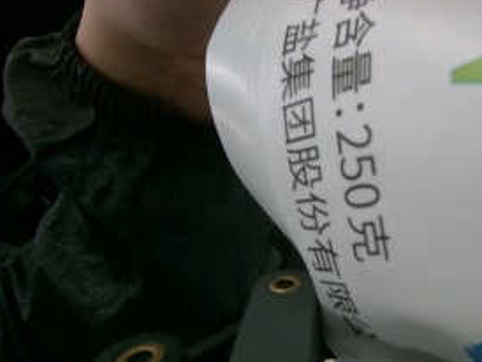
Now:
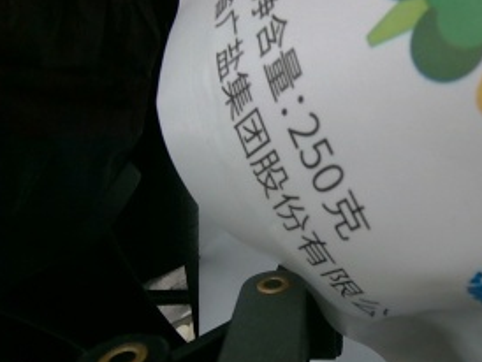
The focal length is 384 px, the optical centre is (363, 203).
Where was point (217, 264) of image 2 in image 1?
hidden
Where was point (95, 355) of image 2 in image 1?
on the gripper
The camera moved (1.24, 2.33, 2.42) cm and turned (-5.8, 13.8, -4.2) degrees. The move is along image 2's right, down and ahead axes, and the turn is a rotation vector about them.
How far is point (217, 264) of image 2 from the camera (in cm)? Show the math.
Match in image 1: hidden, so can't triangulate
Depth ~ 25.2 cm
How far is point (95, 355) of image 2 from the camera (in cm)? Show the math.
Match in image 1: it moves with the camera, so can't triangulate
Depth ~ 5.9 cm
